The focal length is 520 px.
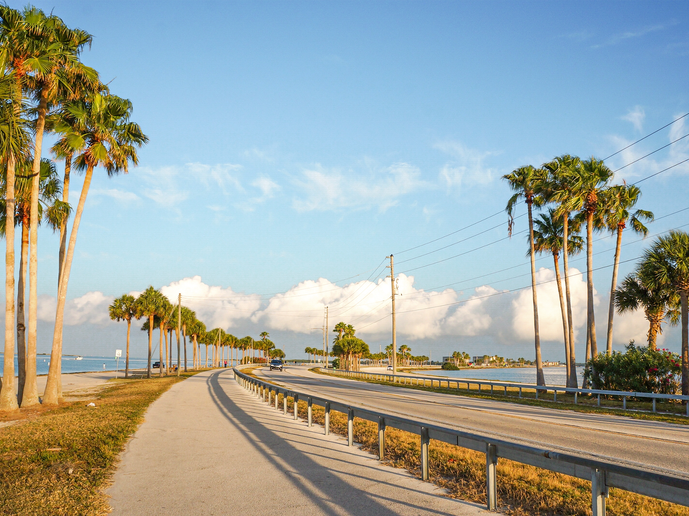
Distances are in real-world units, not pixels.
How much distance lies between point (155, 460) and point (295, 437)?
3380 mm

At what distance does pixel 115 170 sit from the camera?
23.2 metres

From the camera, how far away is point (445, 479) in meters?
7.78

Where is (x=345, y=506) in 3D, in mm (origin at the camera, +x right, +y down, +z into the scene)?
(13, 3022, 6333)

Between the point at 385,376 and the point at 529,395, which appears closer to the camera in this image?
the point at 529,395

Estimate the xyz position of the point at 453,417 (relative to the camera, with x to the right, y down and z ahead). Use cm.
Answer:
(354, 516, 1676)

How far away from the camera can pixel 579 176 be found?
2901cm

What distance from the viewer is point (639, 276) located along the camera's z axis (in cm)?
2579

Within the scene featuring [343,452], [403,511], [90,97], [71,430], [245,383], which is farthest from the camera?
[245,383]

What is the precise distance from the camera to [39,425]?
14.4m

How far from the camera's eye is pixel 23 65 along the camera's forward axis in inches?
690

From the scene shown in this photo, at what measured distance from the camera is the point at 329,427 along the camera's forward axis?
13.7 meters

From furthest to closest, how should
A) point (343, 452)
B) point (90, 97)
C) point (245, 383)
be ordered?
point (245, 383)
point (90, 97)
point (343, 452)

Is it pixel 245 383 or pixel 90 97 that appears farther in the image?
pixel 245 383

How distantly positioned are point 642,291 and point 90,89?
93.0 feet

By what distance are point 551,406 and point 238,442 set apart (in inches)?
601

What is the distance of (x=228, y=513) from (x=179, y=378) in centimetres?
4557

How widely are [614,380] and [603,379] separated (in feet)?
4.34

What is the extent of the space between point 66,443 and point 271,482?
617 centimetres

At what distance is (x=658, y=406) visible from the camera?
69.9 ft

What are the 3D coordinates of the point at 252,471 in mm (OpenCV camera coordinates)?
(-1456, 3414, 8371)

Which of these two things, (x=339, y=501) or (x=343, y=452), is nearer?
(x=339, y=501)

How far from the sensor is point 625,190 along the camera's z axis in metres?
29.6
